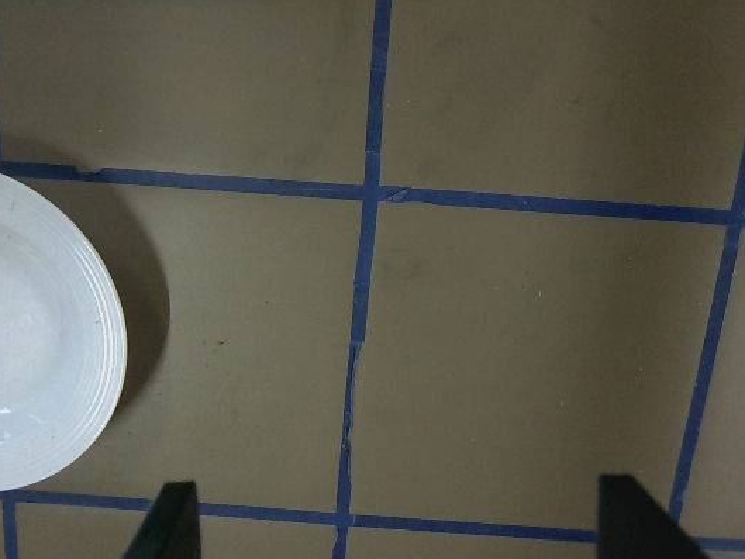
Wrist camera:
The gripper's remaining advance to be level with the plate seen at [9, 330] is 286 mm.
The sideways correction needed to align the end effector with the plate seen at [9, 330] is 243 mm left.
